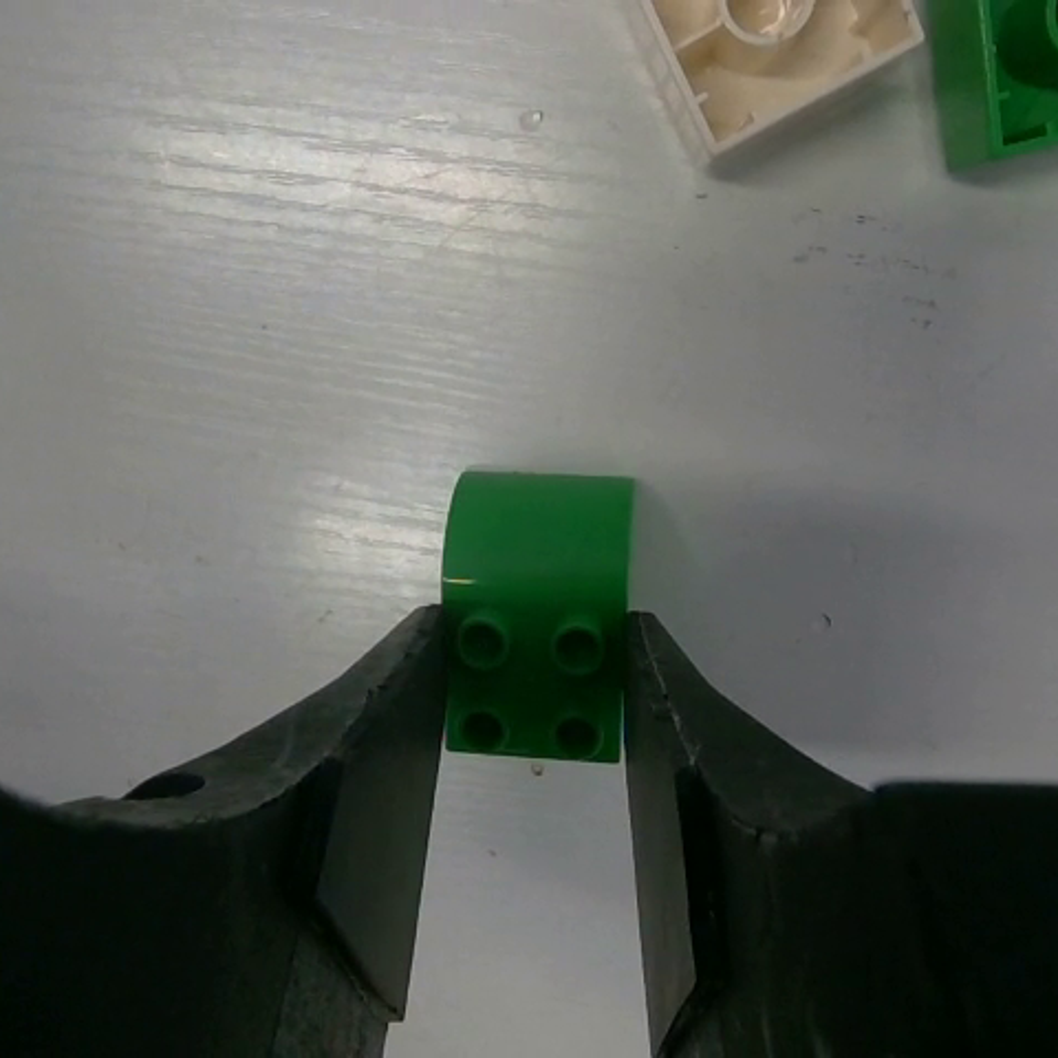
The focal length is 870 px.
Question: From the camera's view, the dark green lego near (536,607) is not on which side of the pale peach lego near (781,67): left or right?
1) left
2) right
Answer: 2

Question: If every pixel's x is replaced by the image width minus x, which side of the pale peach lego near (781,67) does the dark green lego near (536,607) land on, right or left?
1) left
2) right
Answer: 2

